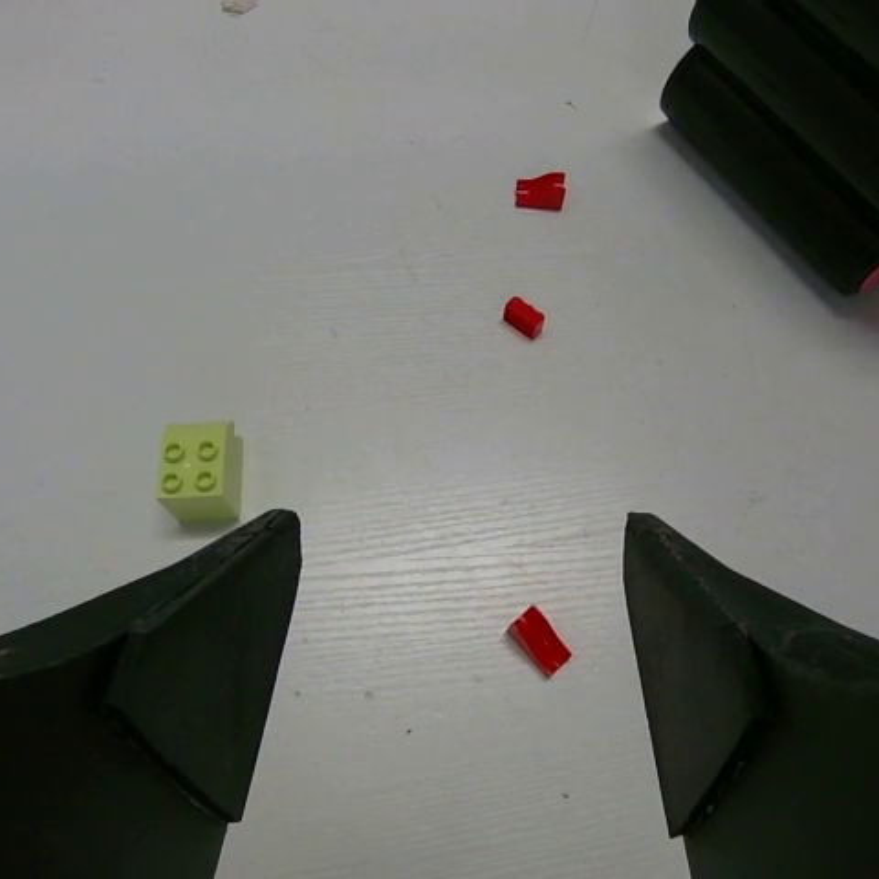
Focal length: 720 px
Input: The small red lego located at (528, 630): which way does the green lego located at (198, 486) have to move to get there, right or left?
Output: right
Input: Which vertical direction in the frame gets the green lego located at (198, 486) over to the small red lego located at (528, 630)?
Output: down
